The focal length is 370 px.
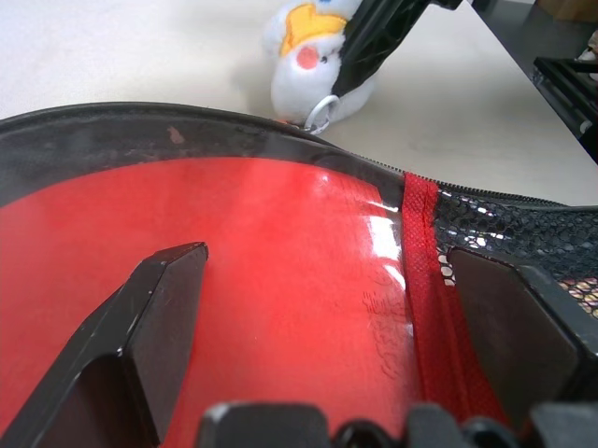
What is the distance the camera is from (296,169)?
14.1 cm

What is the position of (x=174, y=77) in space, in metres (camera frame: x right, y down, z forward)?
(-0.068, -0.080, 0.204)

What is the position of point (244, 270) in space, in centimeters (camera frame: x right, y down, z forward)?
(-1.6, 1.4, 11.1)

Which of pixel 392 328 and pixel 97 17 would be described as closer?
pixel 392 328

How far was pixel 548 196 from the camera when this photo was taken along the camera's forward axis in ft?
0.551

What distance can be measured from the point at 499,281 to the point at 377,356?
37mm

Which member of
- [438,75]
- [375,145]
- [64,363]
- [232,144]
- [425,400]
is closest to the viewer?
[64,363]

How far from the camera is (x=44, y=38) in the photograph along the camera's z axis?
0.218m

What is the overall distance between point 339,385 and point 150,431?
4.6 cm

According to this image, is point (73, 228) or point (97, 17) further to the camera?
point (97, 17)

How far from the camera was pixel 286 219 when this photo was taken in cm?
12.6

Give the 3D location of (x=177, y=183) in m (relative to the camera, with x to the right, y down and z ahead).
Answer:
(-0.041, -0.013, 0.125)

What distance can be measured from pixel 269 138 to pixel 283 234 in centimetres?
4.1

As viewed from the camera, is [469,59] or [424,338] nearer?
[424,338]

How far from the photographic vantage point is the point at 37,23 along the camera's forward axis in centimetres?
22.9

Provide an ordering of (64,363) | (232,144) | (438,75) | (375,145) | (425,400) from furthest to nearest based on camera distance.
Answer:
1. (438,75)
2. (375,145)
3. (232,144)
4. (425,400)
5. (64,363)

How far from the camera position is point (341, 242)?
121 millimetres

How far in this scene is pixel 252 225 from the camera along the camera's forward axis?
0.404 ft

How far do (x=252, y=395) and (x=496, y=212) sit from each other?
93 mm

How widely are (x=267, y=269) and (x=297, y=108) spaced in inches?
3.51

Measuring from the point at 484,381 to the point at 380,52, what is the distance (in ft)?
0.457

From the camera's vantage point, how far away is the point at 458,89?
0.224 m

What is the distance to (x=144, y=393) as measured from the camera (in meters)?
0.061
